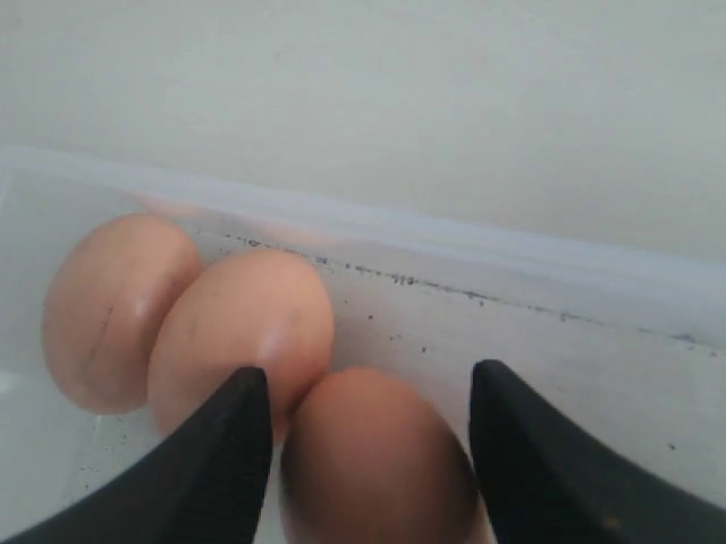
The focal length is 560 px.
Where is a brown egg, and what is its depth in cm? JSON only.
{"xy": [115, 289], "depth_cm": 14.6}
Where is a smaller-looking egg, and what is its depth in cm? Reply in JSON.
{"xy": [377, 469], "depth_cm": 10.2}
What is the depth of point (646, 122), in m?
0.147
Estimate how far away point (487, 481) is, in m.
0.107
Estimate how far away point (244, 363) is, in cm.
12.4
